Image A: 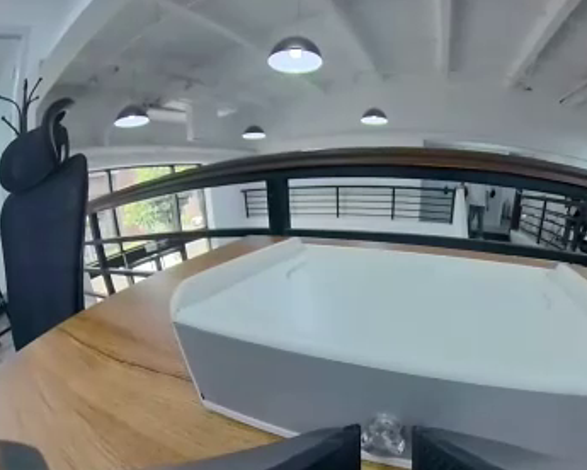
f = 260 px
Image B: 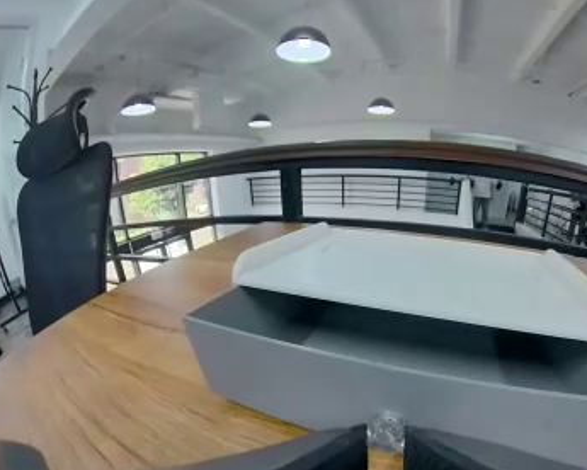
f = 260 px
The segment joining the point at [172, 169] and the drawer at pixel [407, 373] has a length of 4.0 ft.
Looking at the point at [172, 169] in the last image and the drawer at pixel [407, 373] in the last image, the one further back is the point at [172, 169] in the last image.
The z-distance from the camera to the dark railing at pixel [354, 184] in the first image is 20.1 ft.
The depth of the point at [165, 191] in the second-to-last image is 3.6 ft.
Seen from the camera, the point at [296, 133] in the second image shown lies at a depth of 21.5 ft.
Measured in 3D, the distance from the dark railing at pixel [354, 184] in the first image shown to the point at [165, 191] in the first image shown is 18.1 ft.
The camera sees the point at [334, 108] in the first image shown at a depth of 18.7 ft.
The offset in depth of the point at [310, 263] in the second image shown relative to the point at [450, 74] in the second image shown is -13.2 ft.
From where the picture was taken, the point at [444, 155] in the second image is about 1.9 ft away.
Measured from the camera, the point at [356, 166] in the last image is 2.4 ft away.
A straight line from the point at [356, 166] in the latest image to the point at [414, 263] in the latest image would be 2.0 ft long.
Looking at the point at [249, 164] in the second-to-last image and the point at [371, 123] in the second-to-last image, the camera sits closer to the point at [249, 164] in the second-to-last image.
